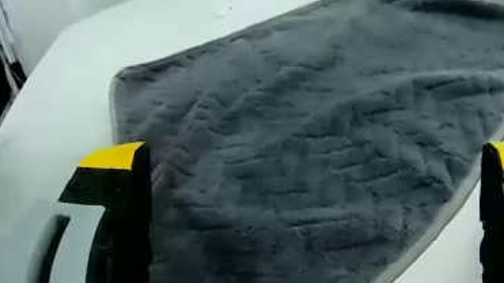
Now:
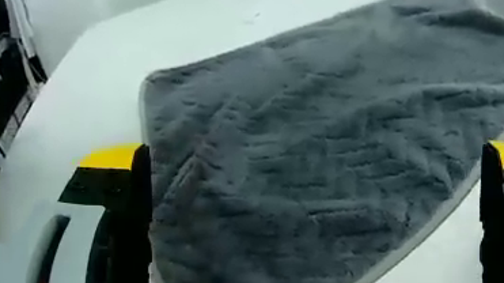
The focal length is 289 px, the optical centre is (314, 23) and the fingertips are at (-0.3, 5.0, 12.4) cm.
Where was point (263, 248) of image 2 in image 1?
[240, 267]
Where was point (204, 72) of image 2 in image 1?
[175, 69]
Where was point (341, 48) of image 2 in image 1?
[317, 38]
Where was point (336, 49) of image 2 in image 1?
[311, 40]
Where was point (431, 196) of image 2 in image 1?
[430, 199]
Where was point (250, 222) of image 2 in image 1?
[225, 237]
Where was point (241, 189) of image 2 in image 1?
[214, 198]
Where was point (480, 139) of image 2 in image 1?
[479, 131]
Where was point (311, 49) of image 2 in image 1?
[285, 41]
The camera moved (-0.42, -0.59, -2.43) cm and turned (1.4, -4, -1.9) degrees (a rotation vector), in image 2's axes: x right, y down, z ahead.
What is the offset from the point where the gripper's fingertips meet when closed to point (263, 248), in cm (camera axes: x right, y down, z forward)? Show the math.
Match in image 1: (240, 267)
Lens distortion: too large to triangulate
Estimated depth: about 12.5 cm
Right of the camera: about -2.9 cm
Down from the camera: about 12.7 cm
From the fingertips = (right, down, depth) - fingertips = (-2.9, 12.7, 12.5) - (-0.3, 5.0, 12.4) = (-2.6, 7.7, 0.1) cm
Between the fingers? no
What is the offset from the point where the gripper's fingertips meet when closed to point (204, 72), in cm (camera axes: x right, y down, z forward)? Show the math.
Match in image 1: (175, 69)
Lens distortion: too large to triangulate
Estimated depth: about 33.7 cm
Right of the camera: about -13.7 cm
Down from the camera: about 6.1 cm
From the fingertips = (right, down, depth) - fingertips = (-13.7, 6.1, 33.7) - (-0.3, 5.0, 12.4) = (-13.4, 1.1, 21.3) cm
Between the fingers? no
